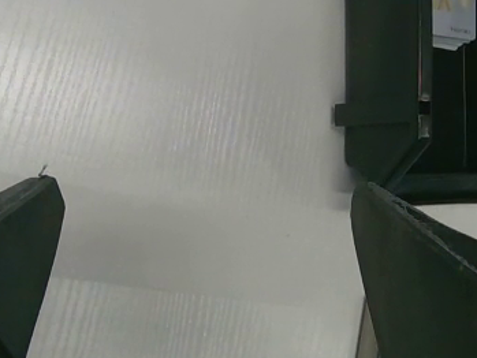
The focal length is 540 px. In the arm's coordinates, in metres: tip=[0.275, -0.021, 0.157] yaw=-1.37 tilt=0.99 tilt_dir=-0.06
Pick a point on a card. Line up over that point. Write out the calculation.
Card: at (451, 2)
Where the gripper would land: (114, 173)
Offset right in the image: about 0.220 m
Offset up in the image: about 0.113 m
Image right, in the arm's axes = (cos(yaw), sin(yaw)) = (cos(-1.37), sin(-1.37)) = (0.199, -0.980)
Image up, in the arm's axes = (-sin(yaw), cos(yaw)) = (0.980, 0.199)
Move = offset right * image right + offset up * image up = 0.220 * (0.199, -0.980) + 0.113 * (0.980, 0.199) = (0.155, -0.193) m
New position = tip + move = (0.275, -0.021) + (0.155, -0.193) = (0.430, -0.214) m
Length of the move = sqrt(0.155^2 + (-0.193)^2) = 0.248 m
Lined up before the move (within 0.02 m)? 0.248 >= 0.02, so no
